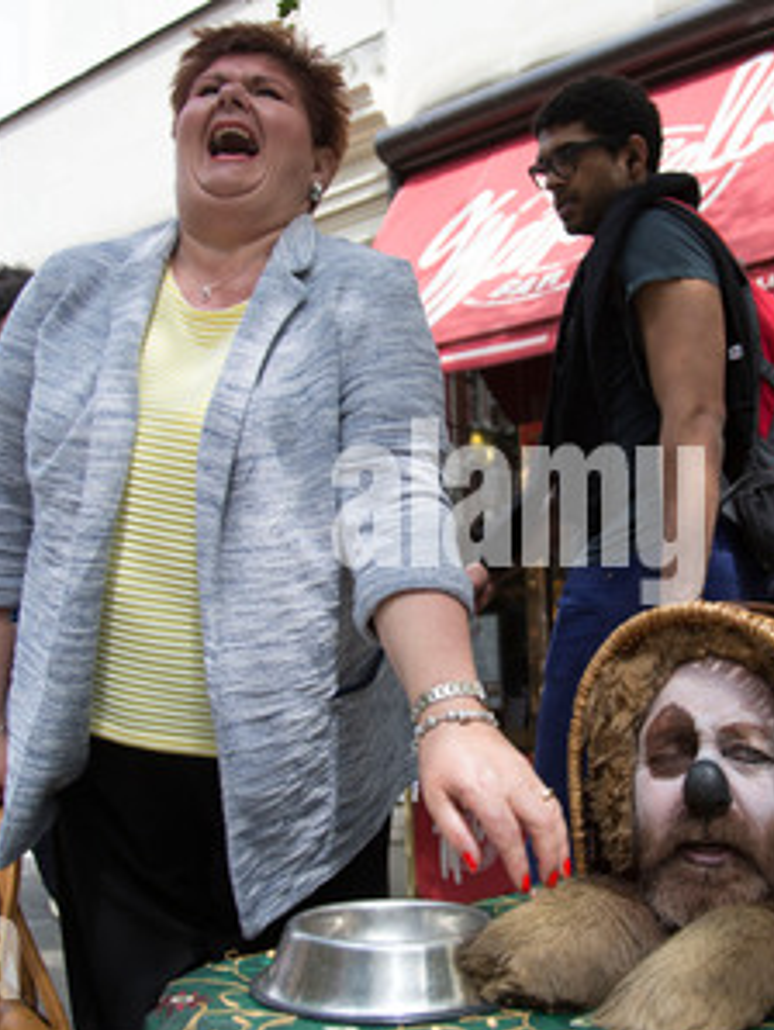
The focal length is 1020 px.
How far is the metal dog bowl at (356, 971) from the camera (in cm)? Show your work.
Endpoints: (255, 997), (478, 998)
Actual size ~ 22.6 cm
Size in pixels = sqrt((478 - 255)**2 + (998 - 997)**2) = 223 px
Distance from the camera = focal length * actual size / size in pixels = 1020 * 22.6 / 223 = 103.4 cm
